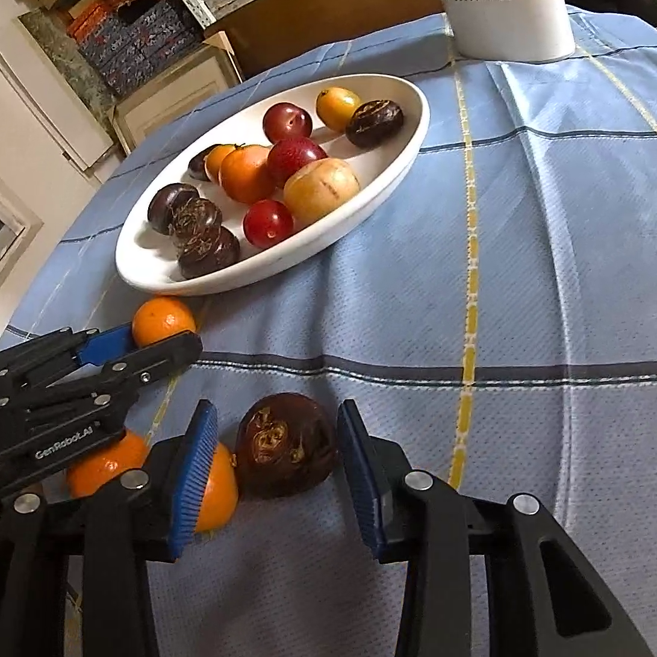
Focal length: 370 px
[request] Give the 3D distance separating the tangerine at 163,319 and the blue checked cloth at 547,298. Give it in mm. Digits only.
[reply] 185
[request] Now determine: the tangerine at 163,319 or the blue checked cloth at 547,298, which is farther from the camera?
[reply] tangerine
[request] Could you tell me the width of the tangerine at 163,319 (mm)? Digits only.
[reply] 34
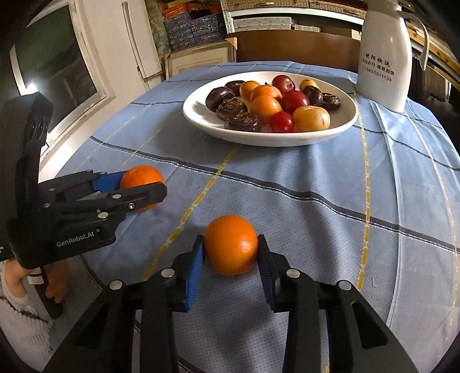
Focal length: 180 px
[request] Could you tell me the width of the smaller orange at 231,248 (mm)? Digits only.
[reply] 34
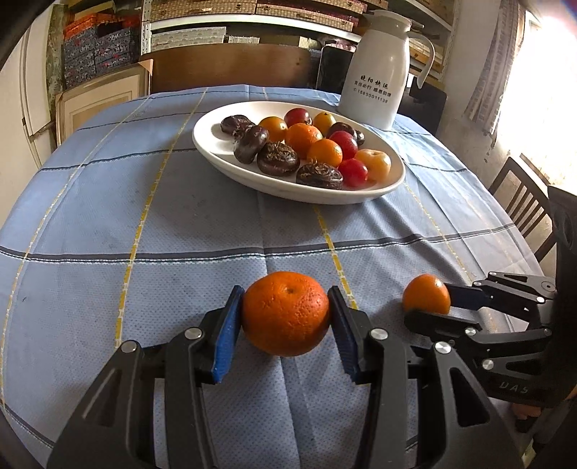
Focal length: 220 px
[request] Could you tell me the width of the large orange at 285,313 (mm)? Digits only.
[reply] 42
